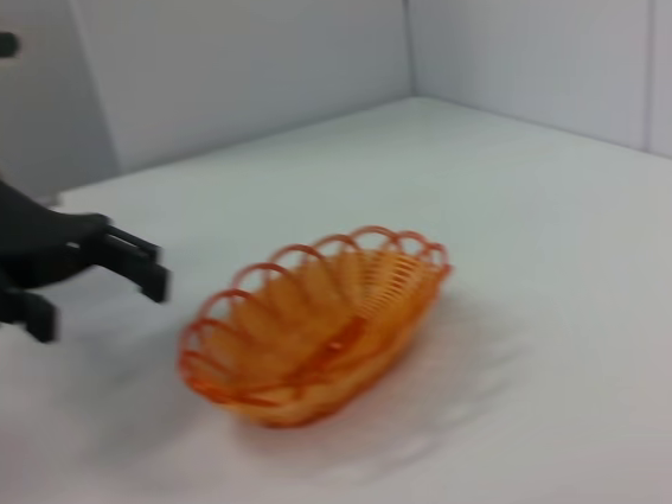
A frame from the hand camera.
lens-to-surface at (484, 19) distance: 31 inches.
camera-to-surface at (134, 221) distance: 28 inches.
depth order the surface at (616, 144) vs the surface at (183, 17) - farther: The surface at (183, 17).
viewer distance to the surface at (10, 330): 21 inches.
